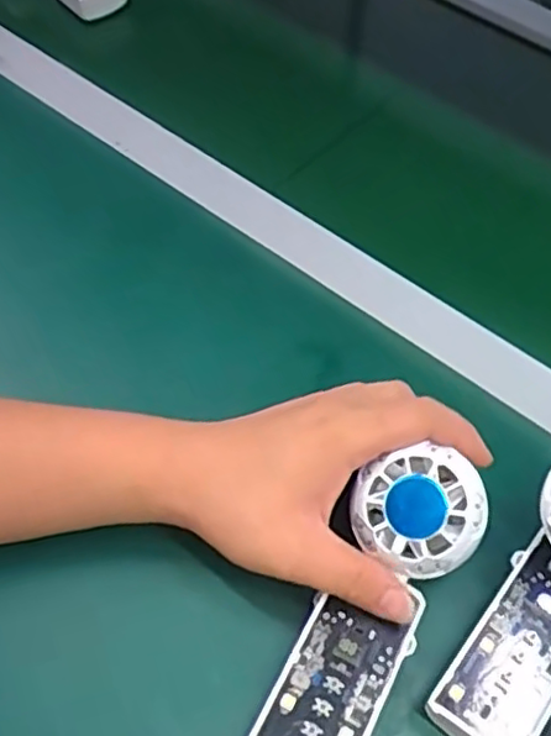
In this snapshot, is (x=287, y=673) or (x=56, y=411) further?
(x=56, y=411)

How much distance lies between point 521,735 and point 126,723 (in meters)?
0.175

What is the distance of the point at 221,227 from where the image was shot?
0.489m

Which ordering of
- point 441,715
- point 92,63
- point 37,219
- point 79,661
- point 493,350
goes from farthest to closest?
point 92,63 → point 37,219 → point 493,350 → point 79,661 → point 441,715

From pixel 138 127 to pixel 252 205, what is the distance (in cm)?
11.3

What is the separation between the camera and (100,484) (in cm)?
35.3

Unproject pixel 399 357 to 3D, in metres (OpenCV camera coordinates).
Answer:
(0.076, -0.006, 0.460)

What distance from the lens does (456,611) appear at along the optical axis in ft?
1.217

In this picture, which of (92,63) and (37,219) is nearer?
(37,219)

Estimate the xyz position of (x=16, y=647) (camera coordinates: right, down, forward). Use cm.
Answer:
(-12.0, 13.0, 36.6)

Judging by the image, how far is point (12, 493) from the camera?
1.167 ft

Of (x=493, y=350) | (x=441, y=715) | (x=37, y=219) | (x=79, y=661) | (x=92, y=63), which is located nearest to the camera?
(x=441, y=715)

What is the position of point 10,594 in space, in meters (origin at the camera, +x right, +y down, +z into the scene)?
(-0.126, 0.108, 0.375)

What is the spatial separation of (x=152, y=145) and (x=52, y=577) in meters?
0.309

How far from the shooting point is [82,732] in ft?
1.153

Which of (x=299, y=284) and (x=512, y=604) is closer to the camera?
(x=512, y=604)

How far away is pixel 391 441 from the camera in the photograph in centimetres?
34.8

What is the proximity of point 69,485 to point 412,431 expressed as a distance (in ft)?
0.518

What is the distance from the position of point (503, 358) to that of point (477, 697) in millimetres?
206

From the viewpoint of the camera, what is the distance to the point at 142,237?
51.2 cm

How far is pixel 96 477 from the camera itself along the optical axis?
0.351 metres

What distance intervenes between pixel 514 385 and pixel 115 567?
9.81 inches

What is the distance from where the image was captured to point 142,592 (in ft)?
1.237
